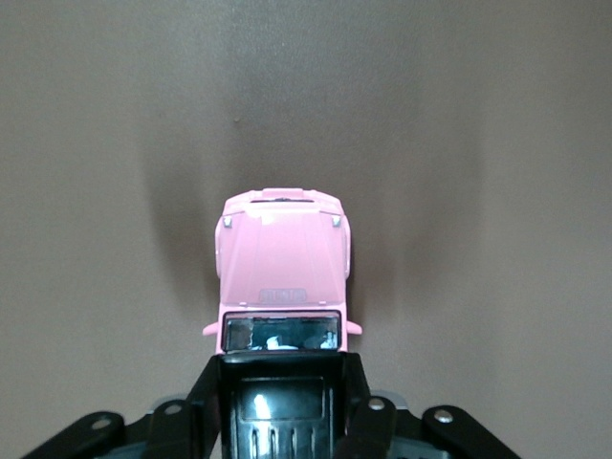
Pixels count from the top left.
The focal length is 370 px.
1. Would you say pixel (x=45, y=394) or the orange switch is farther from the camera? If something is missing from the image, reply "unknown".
unknown
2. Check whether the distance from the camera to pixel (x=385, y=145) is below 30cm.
Yes.
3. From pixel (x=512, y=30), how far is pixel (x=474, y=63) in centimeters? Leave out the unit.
1.9
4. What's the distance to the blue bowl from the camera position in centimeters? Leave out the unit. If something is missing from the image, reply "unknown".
unknown
